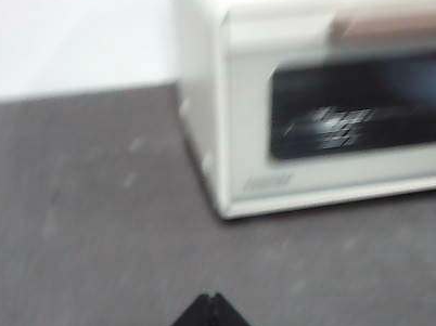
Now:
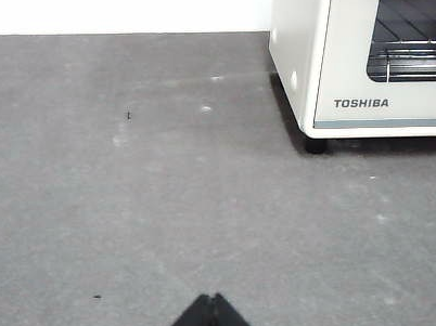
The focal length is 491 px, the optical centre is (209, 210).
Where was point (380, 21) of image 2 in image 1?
[274, 115]
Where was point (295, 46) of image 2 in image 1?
[205, 128]
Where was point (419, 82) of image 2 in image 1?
[315, 159]
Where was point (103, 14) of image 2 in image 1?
[15, 83]
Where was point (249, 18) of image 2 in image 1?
[161, 76]
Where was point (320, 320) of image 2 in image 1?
out of view
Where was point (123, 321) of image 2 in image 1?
out of view
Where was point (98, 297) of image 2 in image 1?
out of view
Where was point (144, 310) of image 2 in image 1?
out of view
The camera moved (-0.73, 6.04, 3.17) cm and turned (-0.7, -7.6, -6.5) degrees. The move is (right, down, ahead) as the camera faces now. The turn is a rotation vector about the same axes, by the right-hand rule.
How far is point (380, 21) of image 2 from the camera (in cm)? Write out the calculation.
In image 1: (274, 115)
Lens distortion: small
Corrected for the turn = (274, 115) rotated by (0.7, 7.6, 6.5) degrees = (353, 118)
Shift in y = 118 - 21 = 97 px
Pixels from centre = 118 - 210 = -92 px
Depth = (focal length * move down - pixels from centre * move ahead) / shift = (491 * 6.04 - (-92) * 3.17) / 97 = (2965.64 - (-291.64)) / 97 = 3257.28 / 97 = 33.6 cm
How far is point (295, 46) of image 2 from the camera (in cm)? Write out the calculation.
In image 1: (205, 128)
Lens distortion: small
Corrected for the turn = (205, 128) rotated by (0.7, 7.6, 6.5) degrees = (280, 125)
Shift in y = 125 - 46 = 79 px
Pixels from centre = 125 - 210 = -85 px
Depth = (focal length * move down - pixels from centre * move ahead) / shift = (491 * 6.04 - (-85) * 3.17) / 79 = (2965.64 - (-269.45)) / 79 = 3235.09 / 79 = 41.0 cm
